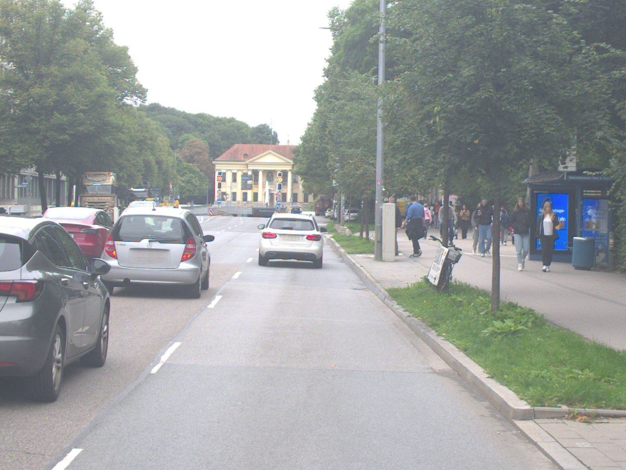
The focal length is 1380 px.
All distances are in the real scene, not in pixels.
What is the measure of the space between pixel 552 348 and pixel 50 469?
325 inches

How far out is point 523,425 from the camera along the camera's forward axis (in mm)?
10520

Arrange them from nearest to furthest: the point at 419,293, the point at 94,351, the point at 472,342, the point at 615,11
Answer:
the point at 94,351 < the point at 472,342 < the point at 419,293 < the point at 615,11

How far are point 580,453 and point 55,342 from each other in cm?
385

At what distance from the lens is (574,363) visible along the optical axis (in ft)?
46.8

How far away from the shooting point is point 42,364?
9779 mm

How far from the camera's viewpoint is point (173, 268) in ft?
76.0

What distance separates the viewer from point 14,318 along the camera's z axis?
32.2 ft

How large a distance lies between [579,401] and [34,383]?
13.8ft

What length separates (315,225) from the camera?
37.1 m

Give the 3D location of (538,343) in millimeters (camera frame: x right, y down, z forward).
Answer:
(2606, 1244, 15935)

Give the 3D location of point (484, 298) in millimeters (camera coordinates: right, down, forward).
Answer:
(2791, 1028, 22454)

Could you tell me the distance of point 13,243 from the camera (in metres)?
10.0

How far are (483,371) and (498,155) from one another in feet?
19.7

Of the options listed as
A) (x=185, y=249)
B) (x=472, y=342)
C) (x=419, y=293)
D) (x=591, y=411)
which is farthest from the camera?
(x=419, y=293)

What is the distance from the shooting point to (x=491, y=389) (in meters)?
12.3

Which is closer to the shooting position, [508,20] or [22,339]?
[22,339]

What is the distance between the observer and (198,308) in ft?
69.1

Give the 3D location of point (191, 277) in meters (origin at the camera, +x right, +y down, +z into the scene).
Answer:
(-2.05, 0.71, 23.27)

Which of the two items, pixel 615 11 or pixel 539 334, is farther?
pixel 615 11

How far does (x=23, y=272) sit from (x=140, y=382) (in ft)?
9.18

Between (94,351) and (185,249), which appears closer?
(94,351)

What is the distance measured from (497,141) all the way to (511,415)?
795 cm
